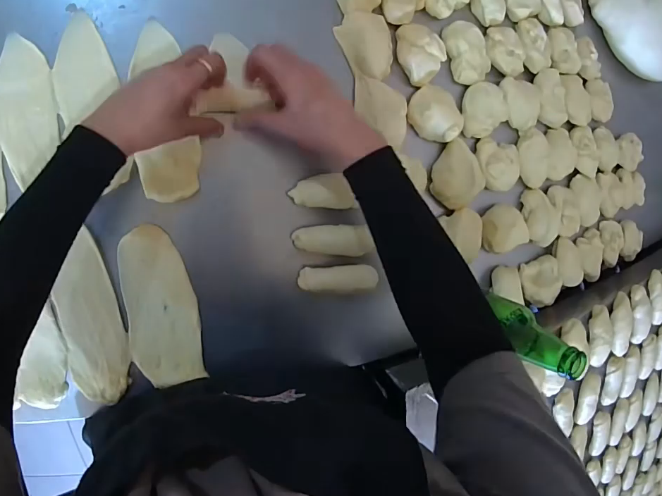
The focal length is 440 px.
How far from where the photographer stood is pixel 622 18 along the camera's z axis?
474 mm

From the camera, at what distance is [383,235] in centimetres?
37.5

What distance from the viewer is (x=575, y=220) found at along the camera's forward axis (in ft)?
1.742

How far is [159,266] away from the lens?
417 millimetres

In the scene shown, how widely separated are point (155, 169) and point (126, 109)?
0.321ft

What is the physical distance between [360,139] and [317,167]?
5.25 inches

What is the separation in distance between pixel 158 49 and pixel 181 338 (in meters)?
0.305

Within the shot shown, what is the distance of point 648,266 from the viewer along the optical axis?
2.087 feet

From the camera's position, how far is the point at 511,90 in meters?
0.485

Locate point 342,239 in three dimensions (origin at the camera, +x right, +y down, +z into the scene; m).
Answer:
(0.012, -0.008, 0.456)

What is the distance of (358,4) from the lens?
42.1 cm

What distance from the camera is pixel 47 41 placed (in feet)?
1.132

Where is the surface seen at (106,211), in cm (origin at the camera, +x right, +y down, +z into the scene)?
(-22.5, -3.5, 39.7)

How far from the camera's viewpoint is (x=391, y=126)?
0.444m

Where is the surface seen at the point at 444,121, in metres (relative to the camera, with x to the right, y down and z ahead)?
(0.130, -0.136, 0.459)
